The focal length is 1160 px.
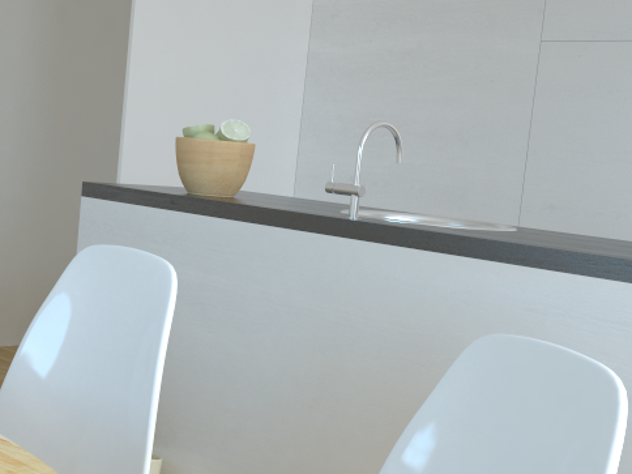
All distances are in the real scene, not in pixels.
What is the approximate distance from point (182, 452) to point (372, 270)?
735 millimetres

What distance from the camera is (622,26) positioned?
13.2ft

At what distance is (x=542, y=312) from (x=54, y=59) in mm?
3961

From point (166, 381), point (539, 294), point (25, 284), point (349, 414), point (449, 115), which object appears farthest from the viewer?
point (25, 284)

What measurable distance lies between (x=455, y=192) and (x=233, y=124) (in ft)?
5.58

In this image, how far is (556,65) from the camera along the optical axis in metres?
4.18

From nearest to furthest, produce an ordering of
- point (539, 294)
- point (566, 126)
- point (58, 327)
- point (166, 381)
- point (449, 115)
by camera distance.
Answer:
point (58, 327) → point (539, 294) → point (166, 381) → point (566, 126) → point (449, 115)

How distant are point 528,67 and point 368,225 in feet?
6.67

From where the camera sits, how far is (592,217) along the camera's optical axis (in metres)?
4.08

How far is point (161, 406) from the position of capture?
2.84 meters

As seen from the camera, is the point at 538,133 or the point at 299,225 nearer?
the point at 299,225

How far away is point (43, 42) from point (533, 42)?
2.46 m

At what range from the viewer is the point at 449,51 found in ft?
14.7

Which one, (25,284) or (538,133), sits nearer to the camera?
(538,133)

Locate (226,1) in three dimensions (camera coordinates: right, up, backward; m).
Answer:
(-0.35, 0.92, -4.56)

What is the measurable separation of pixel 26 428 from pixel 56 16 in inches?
158

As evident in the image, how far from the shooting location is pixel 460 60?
175 inches

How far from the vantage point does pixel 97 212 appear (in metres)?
3.01

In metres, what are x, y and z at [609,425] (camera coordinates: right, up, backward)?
(0.28, -0.18, -1.16)

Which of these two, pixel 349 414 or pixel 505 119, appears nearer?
pixel 349 414

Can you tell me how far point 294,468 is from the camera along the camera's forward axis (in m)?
2.54

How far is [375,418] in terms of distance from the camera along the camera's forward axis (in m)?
2.40

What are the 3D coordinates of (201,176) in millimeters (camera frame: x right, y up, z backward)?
(-286, 150, -2882)
